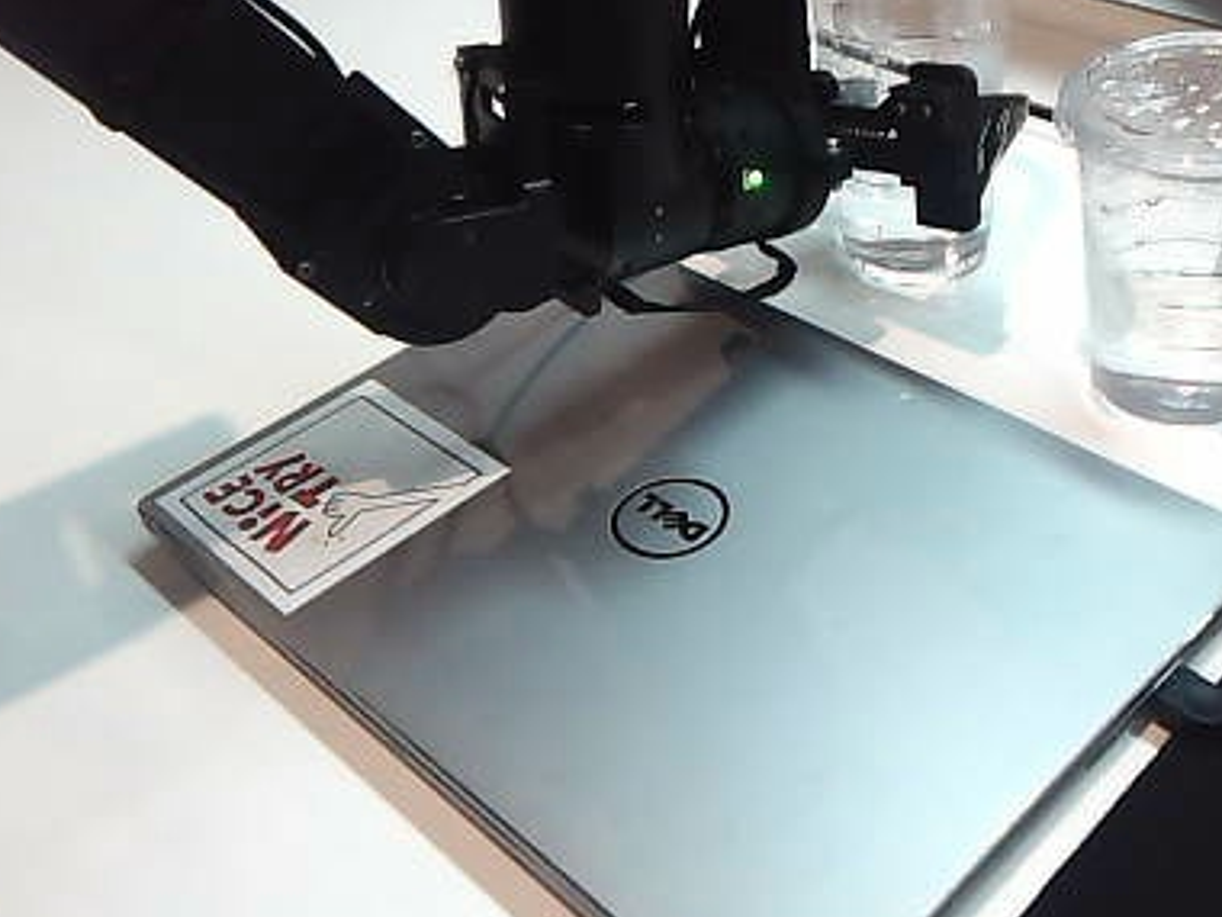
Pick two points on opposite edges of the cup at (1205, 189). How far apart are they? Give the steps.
Physical size: about 13.6 cm
Endpoints: (1205, 33), (1205, 423)
Size in the image = 423 - 33 = 390 px
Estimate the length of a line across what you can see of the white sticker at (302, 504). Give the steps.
Physical size: about 9.1 cm
Endpoints: (217, 558), (435, 422)
Size in the image = sqrt((435 - 217)^2 + (558 - 422)^2) = 257 px
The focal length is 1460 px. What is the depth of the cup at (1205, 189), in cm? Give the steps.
Distance from the camera = focal length * physical size / size in the image = 1460 * 13.6 / 390 = 50.9 cm
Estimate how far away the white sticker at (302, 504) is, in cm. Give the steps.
Distance from the camera = focal length * physical size / size in the image = 1460 * 9.1 / 257 = 51.7 cm
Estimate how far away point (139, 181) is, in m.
0.769
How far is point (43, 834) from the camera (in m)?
0.435
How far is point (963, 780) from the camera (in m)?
0.403
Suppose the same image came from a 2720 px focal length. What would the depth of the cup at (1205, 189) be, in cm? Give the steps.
Distance from the camera = focal length * physical size / size in the image = 2720 * 13.6 / 390 = 94.9 cm
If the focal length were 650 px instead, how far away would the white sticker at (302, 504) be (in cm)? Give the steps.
Distance from the camera = focal length * physical size / size in the image = 650 * 9.1 / 257 = 23.0 cm
